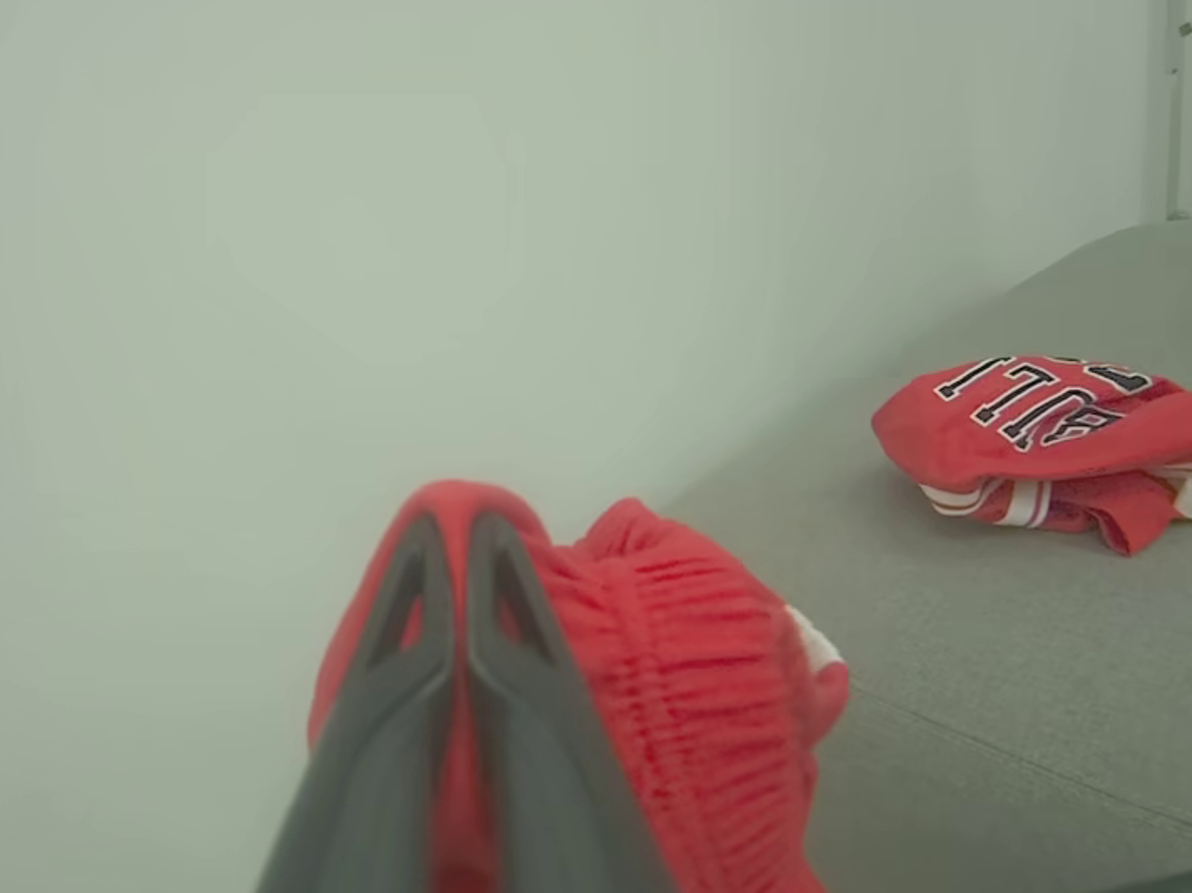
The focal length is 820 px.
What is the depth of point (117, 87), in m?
0.518
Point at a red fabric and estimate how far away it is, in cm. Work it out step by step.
Pixel: (1003, 422)
Edge pixels: (1052, 529), (1087, 364)
Apparent size = √((1087 - 1052)² + (529 - 364)²) = 169 px
Actual size ≈ 10.8 cm
Depth = focal length · actual size / apparent size = 820 · 10.8 / 169 = 52.4 cm
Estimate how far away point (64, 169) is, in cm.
51.1
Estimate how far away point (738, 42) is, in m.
0.798
